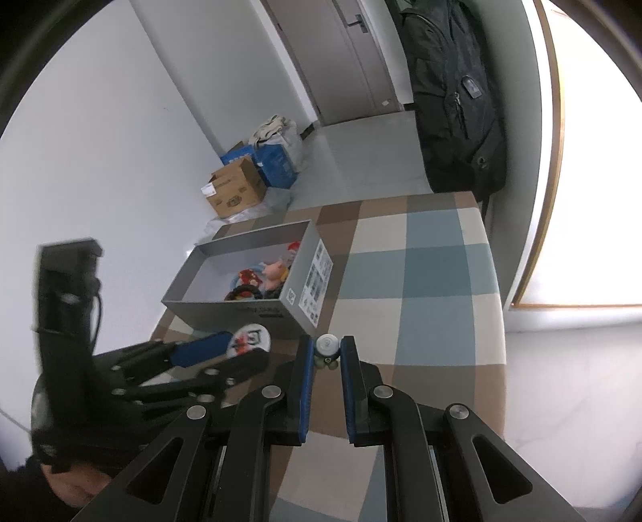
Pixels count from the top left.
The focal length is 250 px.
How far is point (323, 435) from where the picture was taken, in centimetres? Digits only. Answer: 15.6
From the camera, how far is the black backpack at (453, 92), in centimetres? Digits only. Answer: 25.9
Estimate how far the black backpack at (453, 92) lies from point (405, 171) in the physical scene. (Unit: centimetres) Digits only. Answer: 94.7
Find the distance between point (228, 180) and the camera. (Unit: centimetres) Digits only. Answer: 104.5
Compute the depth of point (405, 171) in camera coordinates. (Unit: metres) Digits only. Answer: 1.142
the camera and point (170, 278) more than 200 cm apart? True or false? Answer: False
